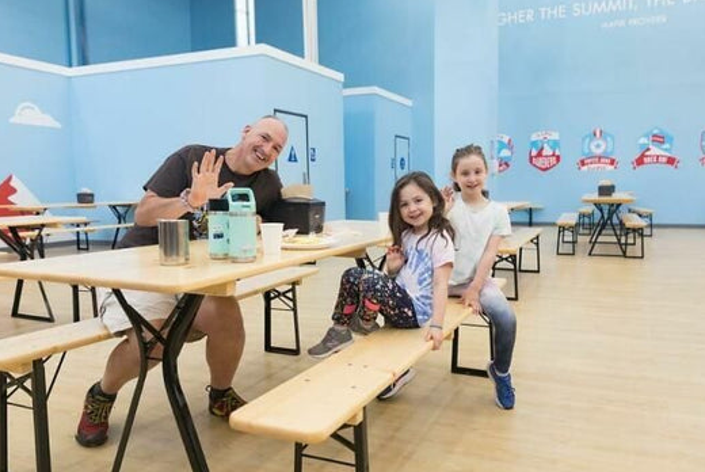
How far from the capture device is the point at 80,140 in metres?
8.65

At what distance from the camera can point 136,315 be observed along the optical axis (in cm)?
175

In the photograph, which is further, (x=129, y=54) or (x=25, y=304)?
(x=129, y=54)

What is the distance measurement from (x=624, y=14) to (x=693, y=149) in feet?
8.48

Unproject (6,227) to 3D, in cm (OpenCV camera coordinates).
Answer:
(-254, -6, 433)

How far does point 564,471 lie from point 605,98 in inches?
385

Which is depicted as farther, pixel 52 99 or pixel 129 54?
pixel 129 54

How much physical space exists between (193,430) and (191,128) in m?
6.47

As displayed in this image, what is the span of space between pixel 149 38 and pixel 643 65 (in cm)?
927

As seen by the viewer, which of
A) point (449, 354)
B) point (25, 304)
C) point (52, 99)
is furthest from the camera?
point (52, 99)

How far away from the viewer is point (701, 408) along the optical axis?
2.46 metres

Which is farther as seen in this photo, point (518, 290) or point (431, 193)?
point (518, 290)

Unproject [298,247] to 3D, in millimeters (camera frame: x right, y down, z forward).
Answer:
(-179, 39, 1971)

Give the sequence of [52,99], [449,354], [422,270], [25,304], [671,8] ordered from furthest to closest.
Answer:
1. [671,8]
2. [52,99]
3. [25,304]
4. [449,354]
5. [422,270]

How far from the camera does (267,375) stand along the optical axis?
2.95 meters

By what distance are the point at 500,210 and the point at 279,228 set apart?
116cm

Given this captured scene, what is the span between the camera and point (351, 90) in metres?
9.99

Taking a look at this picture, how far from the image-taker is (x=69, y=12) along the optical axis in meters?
10.2

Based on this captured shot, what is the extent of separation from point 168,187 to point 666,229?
9.87 meters

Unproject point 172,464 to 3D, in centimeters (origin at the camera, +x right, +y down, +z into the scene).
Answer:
(-62, 79, 204)

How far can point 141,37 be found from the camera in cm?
1170

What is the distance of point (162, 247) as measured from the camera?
5.29ft

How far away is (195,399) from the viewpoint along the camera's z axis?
2.62 metres
